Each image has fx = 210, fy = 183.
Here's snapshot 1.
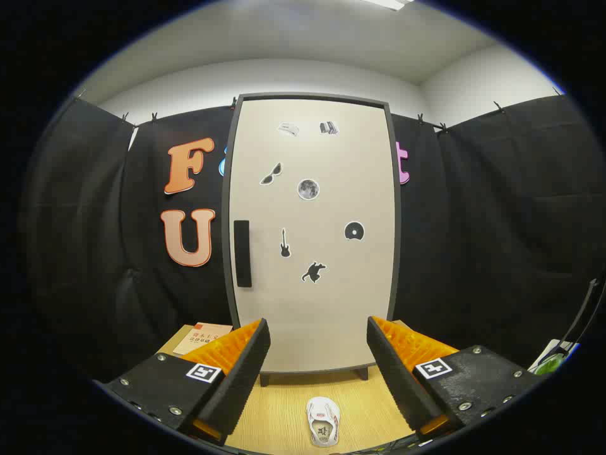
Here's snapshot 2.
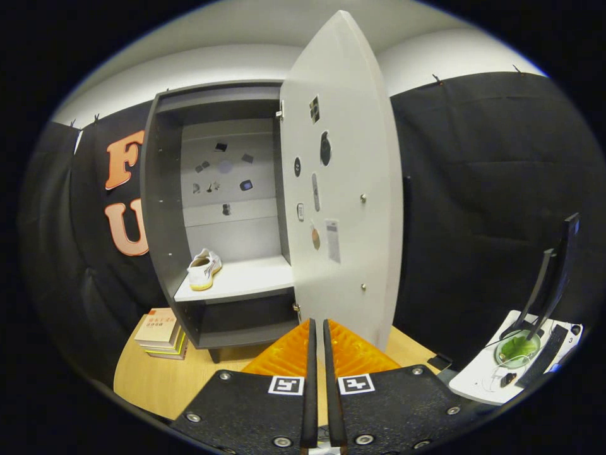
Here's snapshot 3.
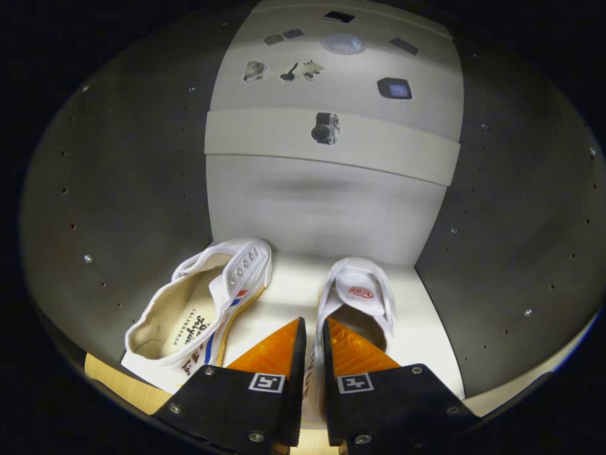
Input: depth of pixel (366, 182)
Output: 24.7 centimeters.
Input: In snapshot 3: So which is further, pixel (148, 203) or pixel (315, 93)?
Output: Pixel (315, 93).
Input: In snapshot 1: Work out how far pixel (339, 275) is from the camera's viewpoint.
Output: 40.0 centimeters.
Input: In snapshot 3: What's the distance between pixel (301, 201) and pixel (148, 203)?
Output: 19.0 centimeters.
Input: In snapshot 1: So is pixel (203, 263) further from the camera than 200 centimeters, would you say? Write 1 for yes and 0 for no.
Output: 0
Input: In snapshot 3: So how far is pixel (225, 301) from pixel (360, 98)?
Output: 28.3 centimeters.
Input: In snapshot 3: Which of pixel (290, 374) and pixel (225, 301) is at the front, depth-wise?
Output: Pixel (290, 374).
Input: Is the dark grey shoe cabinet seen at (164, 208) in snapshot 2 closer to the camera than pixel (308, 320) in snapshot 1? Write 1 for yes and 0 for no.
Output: 0
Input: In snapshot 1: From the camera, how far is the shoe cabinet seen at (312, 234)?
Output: 39.4 centimeters.
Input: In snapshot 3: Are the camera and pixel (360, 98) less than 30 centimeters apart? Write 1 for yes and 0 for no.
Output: 1
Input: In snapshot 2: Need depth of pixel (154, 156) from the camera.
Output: 38.4 centimeters.
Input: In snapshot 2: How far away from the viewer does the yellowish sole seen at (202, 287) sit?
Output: 45.9 centimeters.
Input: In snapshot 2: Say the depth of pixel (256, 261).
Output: 69.9 centimeters.
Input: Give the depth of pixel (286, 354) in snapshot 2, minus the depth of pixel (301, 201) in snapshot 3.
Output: -18.4 centimeters.
